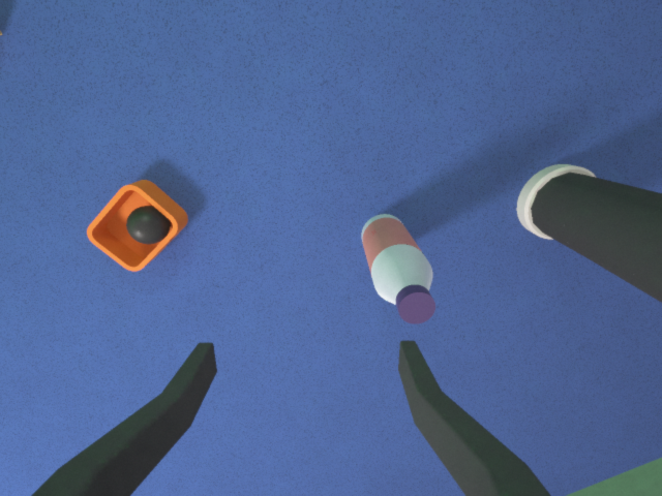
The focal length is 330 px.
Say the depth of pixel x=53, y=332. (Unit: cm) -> ~47.8 cm
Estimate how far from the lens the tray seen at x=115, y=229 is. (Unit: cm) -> ~41.7 cm
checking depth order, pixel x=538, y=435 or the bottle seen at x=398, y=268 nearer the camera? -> the bottle seen at x=398, y=268
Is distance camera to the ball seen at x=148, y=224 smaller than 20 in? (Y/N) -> Y
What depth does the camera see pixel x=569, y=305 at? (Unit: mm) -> ~471 mm
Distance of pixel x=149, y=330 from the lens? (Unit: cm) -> ~47.9 cm
